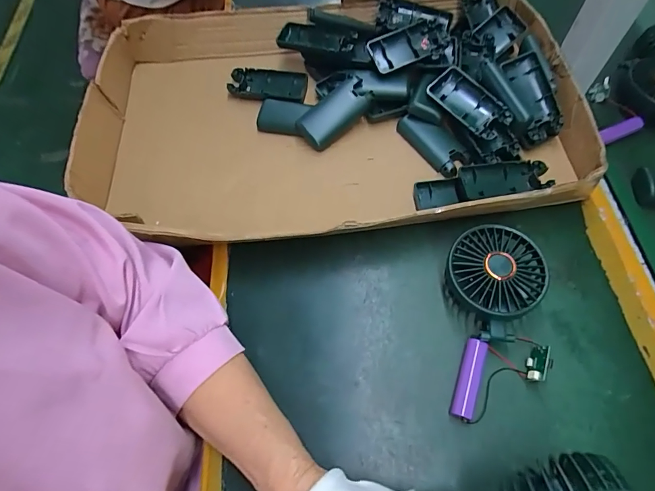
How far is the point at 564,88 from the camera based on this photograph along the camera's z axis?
1.367ft

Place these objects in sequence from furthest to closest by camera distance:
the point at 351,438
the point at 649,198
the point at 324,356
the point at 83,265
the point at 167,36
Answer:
the point at 167,36 → the point at 649,198 → the point at 324,356 → the point at 351,438 → the point at 83,265

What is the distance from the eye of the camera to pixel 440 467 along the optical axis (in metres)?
0.311

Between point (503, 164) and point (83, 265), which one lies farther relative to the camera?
point (503, 164)

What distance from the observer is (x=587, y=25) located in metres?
0.394

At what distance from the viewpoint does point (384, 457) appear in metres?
0.320

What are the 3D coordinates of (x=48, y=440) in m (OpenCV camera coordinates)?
(-0.141, 0.099, 0.219)

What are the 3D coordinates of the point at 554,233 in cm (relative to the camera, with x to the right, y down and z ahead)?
(23.3, -1.2, 38.9)

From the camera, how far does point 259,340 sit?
37.7 cm

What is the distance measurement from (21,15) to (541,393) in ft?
6.208

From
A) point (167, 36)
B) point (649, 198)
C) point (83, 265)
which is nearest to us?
point (83, 265)

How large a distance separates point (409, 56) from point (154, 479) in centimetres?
47.2

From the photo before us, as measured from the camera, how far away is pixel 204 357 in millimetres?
316

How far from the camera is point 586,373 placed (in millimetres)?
335

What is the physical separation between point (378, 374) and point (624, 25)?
421 millimetres

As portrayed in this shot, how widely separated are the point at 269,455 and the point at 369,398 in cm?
10.0

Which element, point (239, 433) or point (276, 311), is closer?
point (239, 433)

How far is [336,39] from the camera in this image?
1.625 feet

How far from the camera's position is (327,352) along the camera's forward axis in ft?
1.201

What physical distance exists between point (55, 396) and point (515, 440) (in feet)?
1.049

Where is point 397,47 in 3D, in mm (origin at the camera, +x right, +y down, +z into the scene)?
(85, -236, 472)

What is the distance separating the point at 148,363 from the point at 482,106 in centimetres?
40.0

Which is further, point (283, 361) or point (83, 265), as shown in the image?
point (283, 361)
